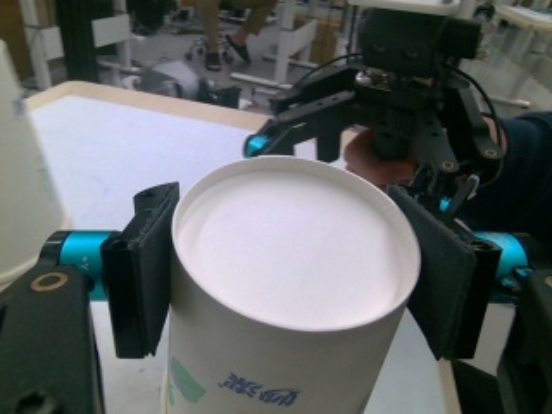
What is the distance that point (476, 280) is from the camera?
7.3 centimetres

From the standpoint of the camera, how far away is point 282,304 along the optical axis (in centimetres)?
6.8

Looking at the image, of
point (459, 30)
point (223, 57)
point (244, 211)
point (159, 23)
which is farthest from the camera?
point (159, 23)

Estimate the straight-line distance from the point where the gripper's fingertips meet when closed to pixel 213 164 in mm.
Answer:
337

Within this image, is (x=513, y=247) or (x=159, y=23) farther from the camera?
(x=159, y=23)

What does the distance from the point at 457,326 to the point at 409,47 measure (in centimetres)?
16.0

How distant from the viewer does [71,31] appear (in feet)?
3.883

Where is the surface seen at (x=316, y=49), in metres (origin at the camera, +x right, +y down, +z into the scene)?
(0.338, -1.340, 3.205)

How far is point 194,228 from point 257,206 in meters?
0.016

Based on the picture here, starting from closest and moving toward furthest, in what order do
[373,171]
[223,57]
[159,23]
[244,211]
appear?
[244,211] < [373,171] < [223,57] < [159,23]

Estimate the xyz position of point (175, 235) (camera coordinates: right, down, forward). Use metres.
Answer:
(-0.020, 0.006, 0.074)

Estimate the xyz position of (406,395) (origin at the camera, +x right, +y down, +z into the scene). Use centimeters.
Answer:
(8.0, 11.8, 23.8)

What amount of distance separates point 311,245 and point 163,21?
4240 millimetres

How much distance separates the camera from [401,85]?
21.7cm

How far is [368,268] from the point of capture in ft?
0.258

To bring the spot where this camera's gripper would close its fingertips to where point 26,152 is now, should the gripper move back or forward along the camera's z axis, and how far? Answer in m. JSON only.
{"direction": "forward", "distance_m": 0.025}

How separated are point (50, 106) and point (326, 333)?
0.582m

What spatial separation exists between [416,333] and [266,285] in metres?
0.246

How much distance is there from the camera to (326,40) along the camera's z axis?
3.145 m

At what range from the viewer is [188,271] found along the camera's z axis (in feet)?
0.223

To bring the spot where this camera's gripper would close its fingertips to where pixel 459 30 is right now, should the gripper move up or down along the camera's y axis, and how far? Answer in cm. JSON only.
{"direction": "up", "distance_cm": 9.3}

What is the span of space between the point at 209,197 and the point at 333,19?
3436mm

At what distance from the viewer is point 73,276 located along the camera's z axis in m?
0.066

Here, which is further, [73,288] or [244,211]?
[244,211]

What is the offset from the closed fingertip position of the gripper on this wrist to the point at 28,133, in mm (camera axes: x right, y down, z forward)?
(-99, -37, 27)

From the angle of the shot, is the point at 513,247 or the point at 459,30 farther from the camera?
the point at 459,30

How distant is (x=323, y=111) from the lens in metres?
0.224
